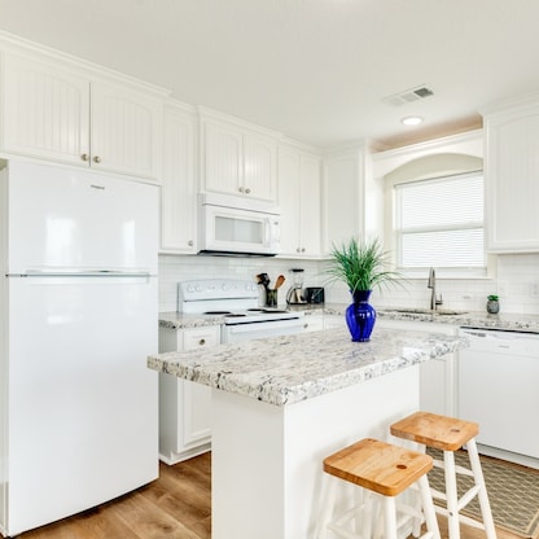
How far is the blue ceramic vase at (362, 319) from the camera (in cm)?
178.0
